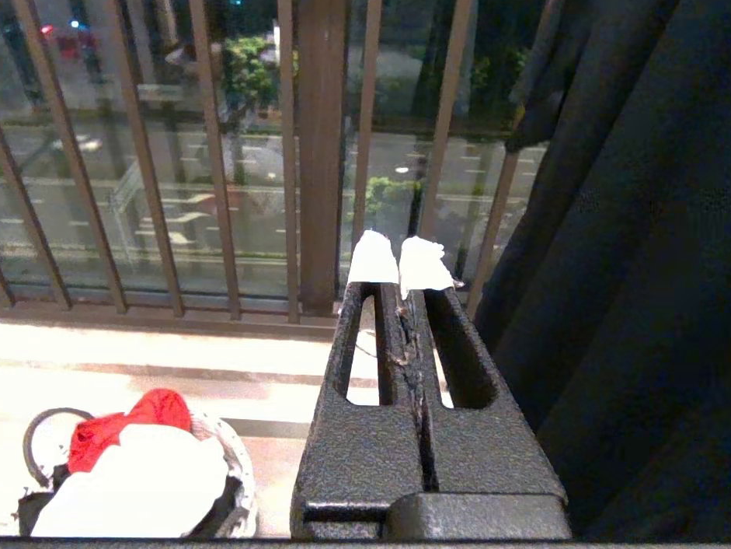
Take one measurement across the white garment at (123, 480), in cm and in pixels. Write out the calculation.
Real size ≈ 24.1 cm
Endpoints: (65, 480), (224, 480)
Size in pixels = 224 − 65 = 159 px
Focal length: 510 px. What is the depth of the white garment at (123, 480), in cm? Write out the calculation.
Depth = focal length × real size / size in pixels = 510 × 24.1 / 159 = 77.3 cm
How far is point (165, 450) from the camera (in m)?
0.777
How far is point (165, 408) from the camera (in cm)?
88.9
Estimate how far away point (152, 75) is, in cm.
79.9
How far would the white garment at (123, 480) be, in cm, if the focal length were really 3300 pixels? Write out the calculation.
Depth = focal length × real size / size in pixels = 3300 × 24.1 / 159 = 500.2 cm
